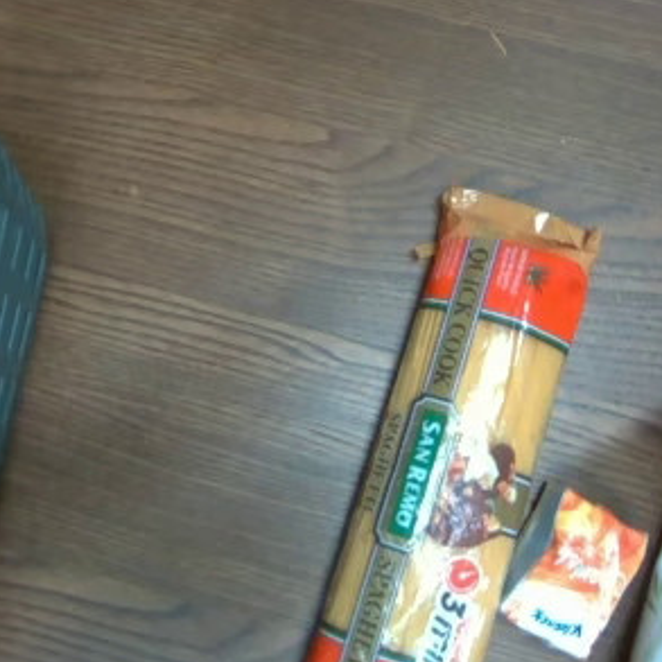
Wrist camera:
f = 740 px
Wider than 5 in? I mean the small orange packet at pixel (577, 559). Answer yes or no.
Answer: No.
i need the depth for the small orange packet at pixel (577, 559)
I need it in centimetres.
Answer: Approx. 37.1 cm.
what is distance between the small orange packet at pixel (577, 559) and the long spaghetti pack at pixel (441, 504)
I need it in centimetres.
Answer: Approx. 7.5 cm.
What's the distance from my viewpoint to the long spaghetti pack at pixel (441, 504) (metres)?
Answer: Approx. 0.371 m.
